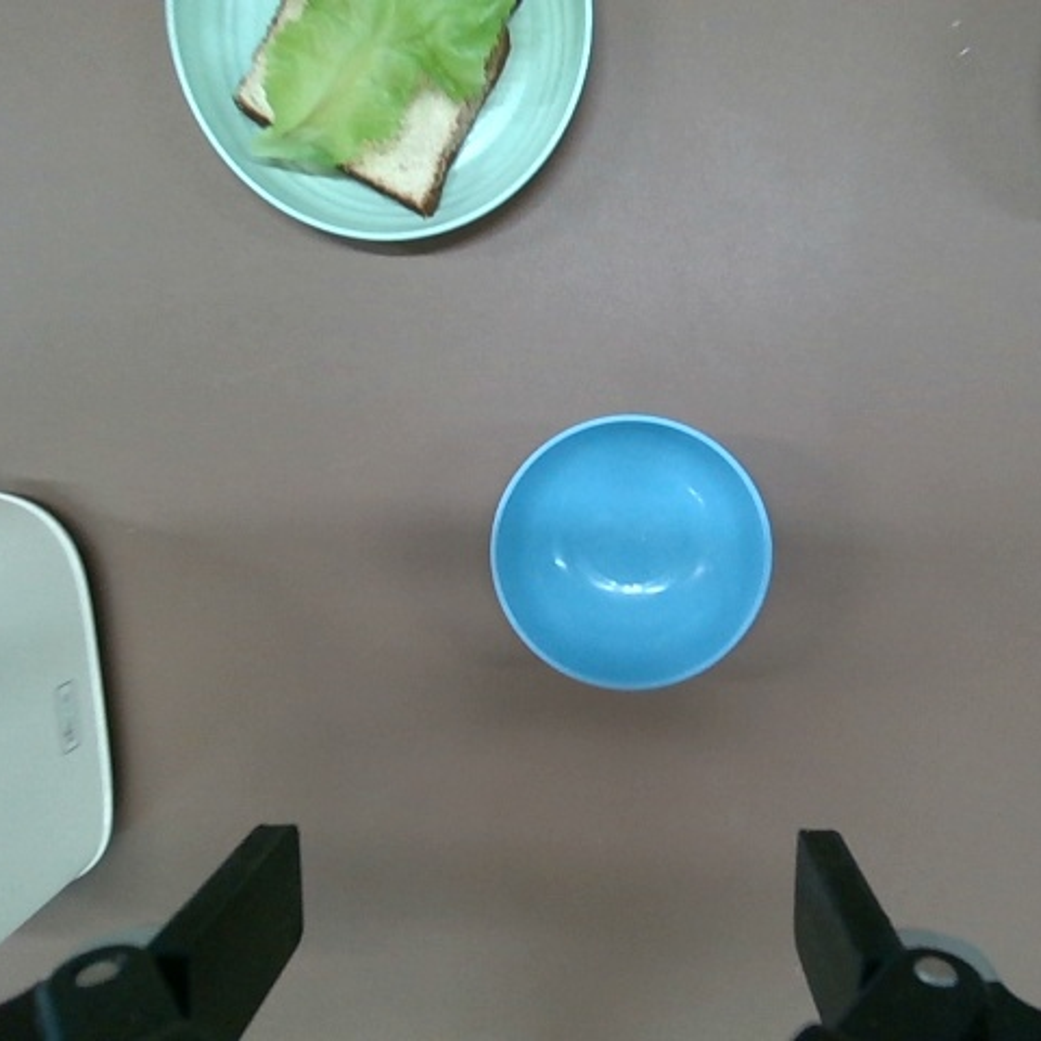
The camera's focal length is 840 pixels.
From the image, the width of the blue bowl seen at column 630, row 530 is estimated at 135 mm.
